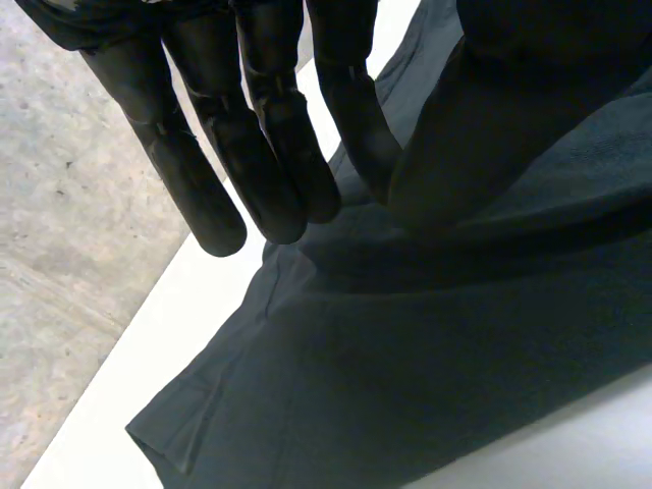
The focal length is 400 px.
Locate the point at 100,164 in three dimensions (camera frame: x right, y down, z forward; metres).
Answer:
(-0.291, -0.107, 0.509)

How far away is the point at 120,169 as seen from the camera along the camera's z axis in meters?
0.526

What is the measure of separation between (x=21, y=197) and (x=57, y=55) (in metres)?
0.201

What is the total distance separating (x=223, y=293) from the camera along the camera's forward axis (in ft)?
1.182

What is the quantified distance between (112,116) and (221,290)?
1.105 ft

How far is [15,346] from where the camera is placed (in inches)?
15.84

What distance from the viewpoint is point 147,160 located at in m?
0.556

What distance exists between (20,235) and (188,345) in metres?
0.253

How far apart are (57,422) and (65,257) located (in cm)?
17.7

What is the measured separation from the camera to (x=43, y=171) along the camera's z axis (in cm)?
46.1

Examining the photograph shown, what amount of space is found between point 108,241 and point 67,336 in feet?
0.395

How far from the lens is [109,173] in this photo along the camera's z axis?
0.514 metres

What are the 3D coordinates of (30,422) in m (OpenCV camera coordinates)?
(-0.295, 0.174, 0.394)

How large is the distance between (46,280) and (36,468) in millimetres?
186

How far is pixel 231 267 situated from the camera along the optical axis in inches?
15.28

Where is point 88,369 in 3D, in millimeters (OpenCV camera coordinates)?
(-265, 135, 441)

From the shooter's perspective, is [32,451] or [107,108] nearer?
[32,451]

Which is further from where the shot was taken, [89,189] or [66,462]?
[89,189]

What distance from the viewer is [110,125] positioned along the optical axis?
0.532 meters

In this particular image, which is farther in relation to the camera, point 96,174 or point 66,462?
point 96,174

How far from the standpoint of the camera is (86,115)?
0.513m
